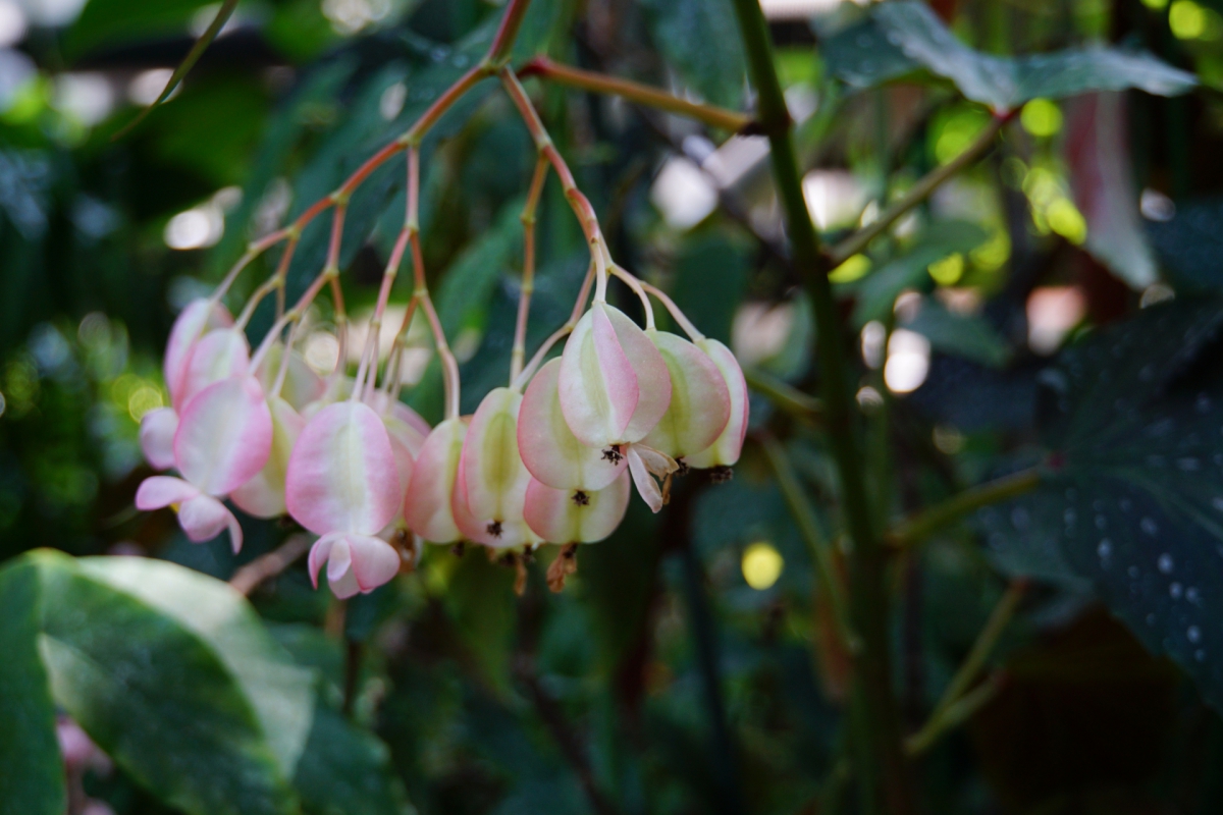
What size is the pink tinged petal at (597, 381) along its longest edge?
2.3cm
